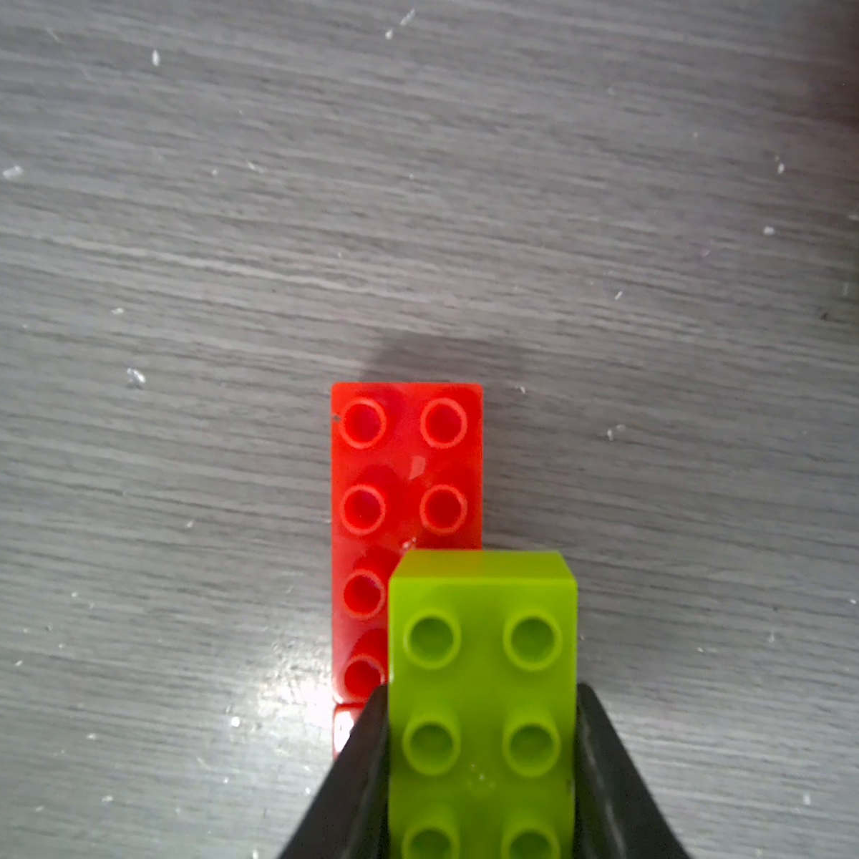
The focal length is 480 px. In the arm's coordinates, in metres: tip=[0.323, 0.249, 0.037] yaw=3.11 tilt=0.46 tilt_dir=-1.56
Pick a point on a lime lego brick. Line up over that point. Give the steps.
Lime lego brick: at (484, 610)
Going straight down, the gripper lands at: (489, 707)
Gap right in the picture ≈ -0.001 m
Gap up in the picture ≈ 0.025 m
Picture right, in the arm's axes = (cos(yaw), sin(yaw)) = (cos(3.11), sin(3.11)) = (-1.000, 0.032)
Picture up, in the arm's axes = (-sin(yaw), cos(yaw)) = (-0.032, -1.000)
Move = gap right × picture right + gap up × picture up = -0.001 × (-1.000, 0.032) + 0.025 × (-0.032, -1.000) = (0.000, -0.025) m
Target = tip + move = (0.323, 0.249) + (0.000, -0.025) = (0.323, 0.224) m
Distance to move = √(0.000² + (-0.025)²) = 0.025 m
Lined up before moving (within 0.02 m)? 0.025 ≥ 0.02, so no
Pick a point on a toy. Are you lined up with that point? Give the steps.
Toy: at (404, 431)
Going straight down, the gripper lands at: (489, 707)
Gap right in the picture ≈ -0.019 m
Gap up in the picture ≈ 0.050 m
Picture right, in the arm's axes = (cos(yaw), sin(yaw)) = (cos(3.11), sin(3.11)) = (-1.000, 0.032)
Picture up, in the arm's axes = (-sin(yaw), cos(yaw)) = (-0.032, -1.000)
Move = gap right × picture right + gap up × picture up = -0.019 × (-1.000, 0.032) + 0.050 × (-0.032, -1.000) = (0.017, -0.051) m
Target = tip + move = (0.323, 0.249) + (0.017, -0.051) = (0.340, 0.198) m
Distance to move = √(0.017² + (-0.051)²) = 0.054 m
Lined up (within 0.02 m)? 0.054 ≥ 0.02, so no
